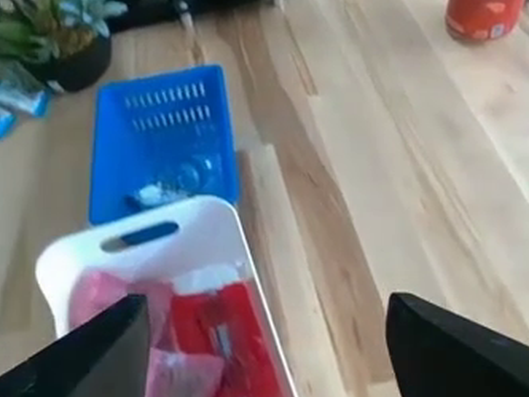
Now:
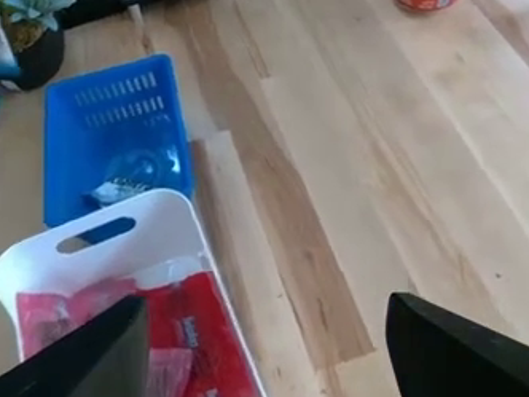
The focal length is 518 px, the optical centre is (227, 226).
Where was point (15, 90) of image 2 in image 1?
[59, 91]
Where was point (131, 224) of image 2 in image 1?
[174, 228]
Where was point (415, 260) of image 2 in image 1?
[453, 288]
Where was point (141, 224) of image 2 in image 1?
[183, 228]
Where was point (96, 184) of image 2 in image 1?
[140, 186]
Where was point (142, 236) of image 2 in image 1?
[184, 241]
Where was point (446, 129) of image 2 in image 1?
[493, 160]
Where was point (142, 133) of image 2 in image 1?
[188, 140]
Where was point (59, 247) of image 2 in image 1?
[102, 246]
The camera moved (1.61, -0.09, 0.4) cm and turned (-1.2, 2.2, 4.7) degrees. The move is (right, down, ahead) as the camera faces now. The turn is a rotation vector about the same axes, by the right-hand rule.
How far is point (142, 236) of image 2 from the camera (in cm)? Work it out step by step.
In image 1: (184, 241)
Lens distortion: small
With the camera's turn undone = (184, 241) rotated by (1.2, -2.2, -4.7) degrees = (165, 234)
Disparity in x = 165 − 142 = 23 px
Pixels from centre = 165 − 227 = -62 px
Depth = (focal length × move right − pixels from centre × move ahead) ÷ disparity = (518 × 1.61 − (-62) × 0.4) ÷ 23 = (833.98 − (-24.8)) ÷ 23 = 858.78 ÷ 23 = 37.3 cm
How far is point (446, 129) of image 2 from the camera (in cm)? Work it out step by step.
In image 1: (493, 160)
Lens distortion: small
With the camera's turn undone = (493, 160) rotated by (1.2, -2.2, -4.7) degrees = (463, 130)
Disparity in x = 463 − 446 = 17 px
Pixels from centre = 463 − 227 = 236 px
Depth = (focal length × move right − pixels from centre × move ahead) ÷ disparity = (518 × 1.61 − 236 × 0.4) ÷ 17 = (833.98 − 94.4) ÷ 17 = 739.58 ÷ 17 = 43.5 cm
